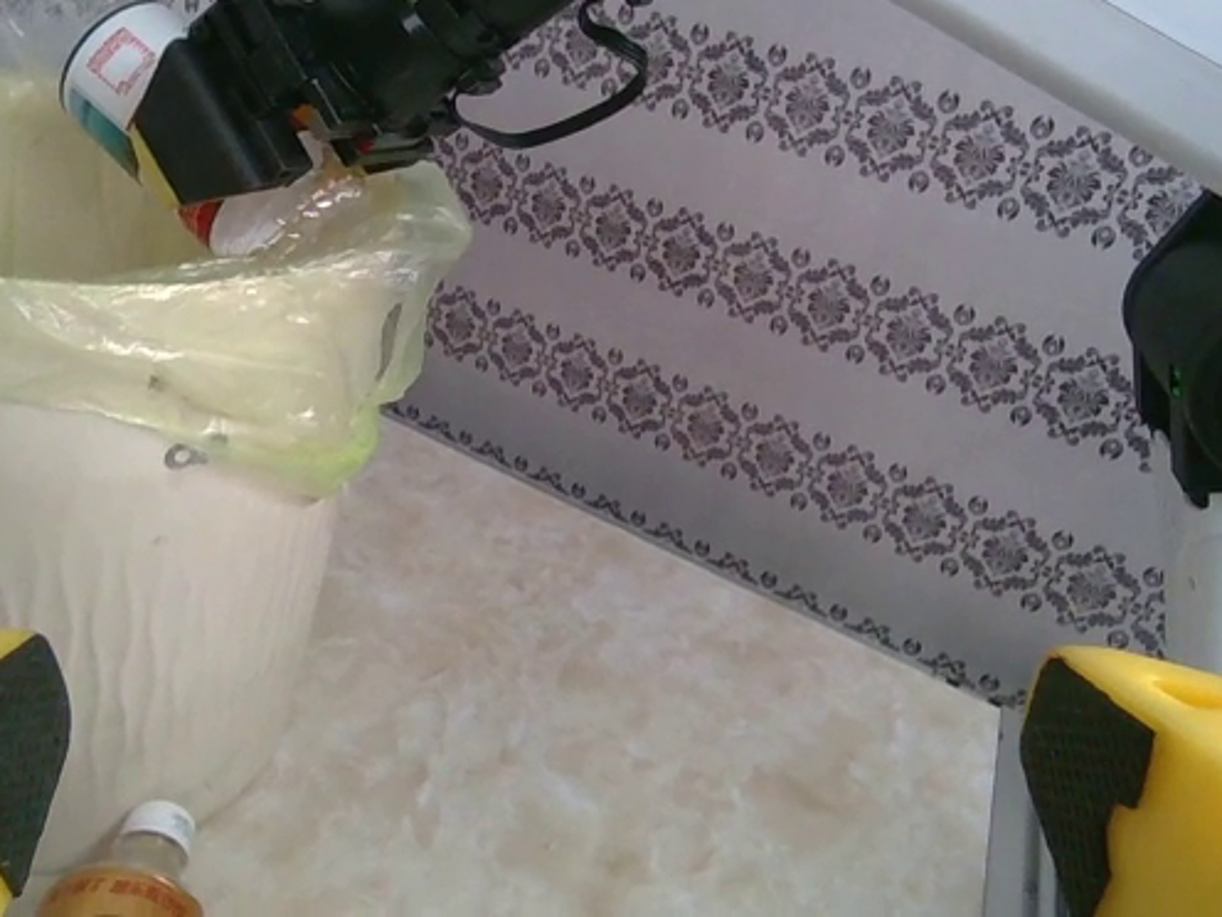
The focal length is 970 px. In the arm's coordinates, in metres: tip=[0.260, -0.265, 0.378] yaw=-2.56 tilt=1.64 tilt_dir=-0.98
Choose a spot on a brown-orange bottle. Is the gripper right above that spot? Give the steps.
Brown-orange bottle: pixel (134, 881)
Spot straight below the gripper: below the picture
Gap right in the picture ≈ -0.099 m
Gap up in the picture ≈ 0.190 m
Picture right, in the arm's axes = (cos(yaw), sin(yaw)) = (cos(-2.56), sin(-2.56)) = (-0.836, -0.549)
Picture up, in the arm's axes = (-sin(yaw), cos(yaw)) = (0.549, -0.836)
Move = gap right × picture right + gap up × picture up = -0.099 × (-0.836, -0.549) + 0.190 × (0.549, -0.836) = (0.187, -0.104) m
New position = tip + move = (0.260, -0.265) + (0.187, -0.104) = (0.447, -0.369) m
Distance to move = √(0.187² + (-0.104)²) = 0.214 m
Lined up (within 0.02 m)? 0.214 ≥ 0.02, so no
